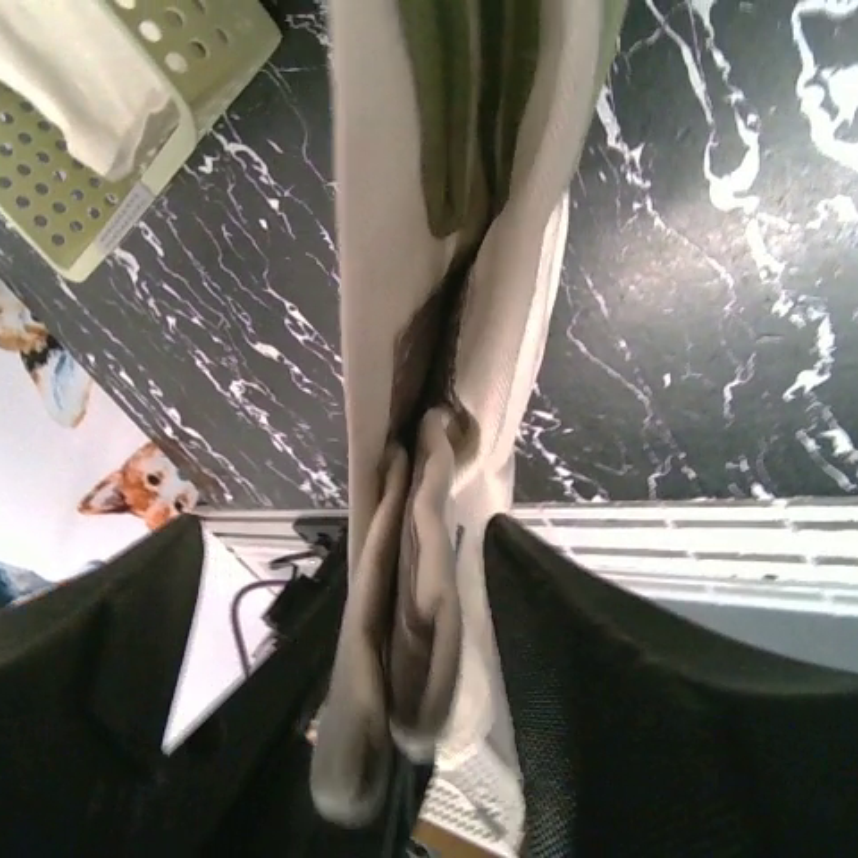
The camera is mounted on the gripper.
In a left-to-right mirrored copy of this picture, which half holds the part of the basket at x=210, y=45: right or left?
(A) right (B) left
(A) right
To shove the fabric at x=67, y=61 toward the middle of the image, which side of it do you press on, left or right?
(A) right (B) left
(B) left
